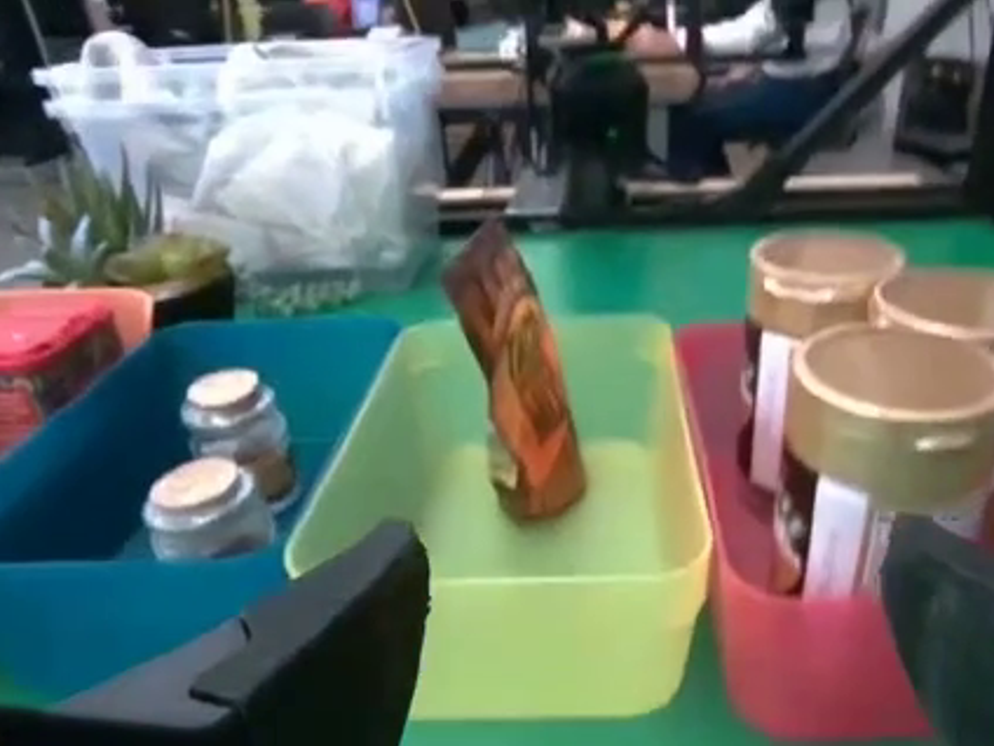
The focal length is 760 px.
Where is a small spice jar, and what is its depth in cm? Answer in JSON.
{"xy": [896, 409], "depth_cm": 19.6}
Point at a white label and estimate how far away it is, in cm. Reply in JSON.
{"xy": [772, 348], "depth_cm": 29.7}
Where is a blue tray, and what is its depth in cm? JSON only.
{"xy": [48, 578], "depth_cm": 23.2}
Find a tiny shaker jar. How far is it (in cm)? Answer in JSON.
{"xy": [209, 519], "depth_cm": 28.3}
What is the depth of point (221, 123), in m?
0.557
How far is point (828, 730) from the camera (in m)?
0.241
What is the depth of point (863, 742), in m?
0.248
